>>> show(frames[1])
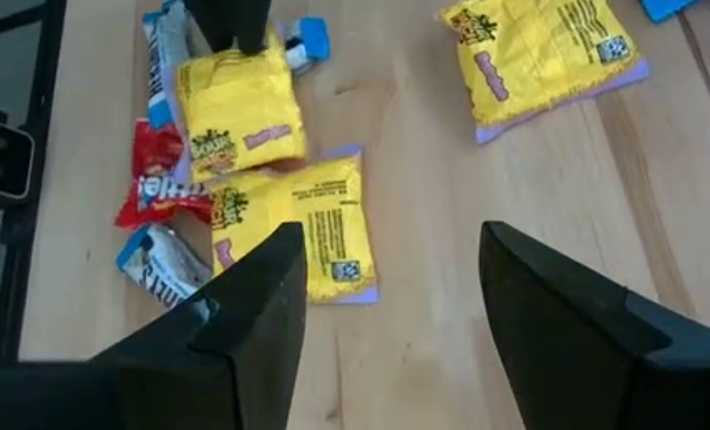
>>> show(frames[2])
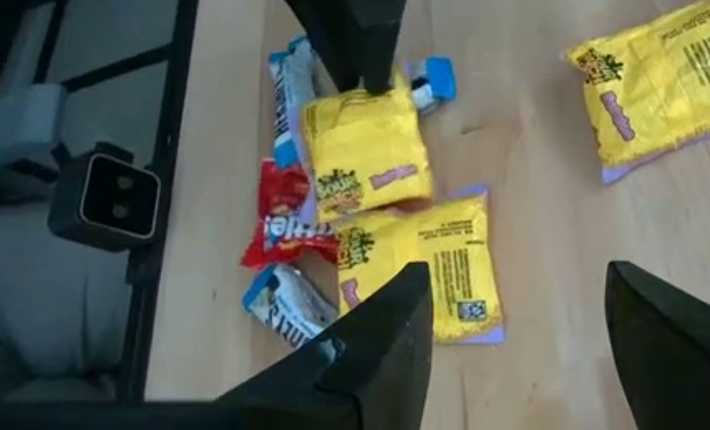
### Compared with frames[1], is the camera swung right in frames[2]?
no

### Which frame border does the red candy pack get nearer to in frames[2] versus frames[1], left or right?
right

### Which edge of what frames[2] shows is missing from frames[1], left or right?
left

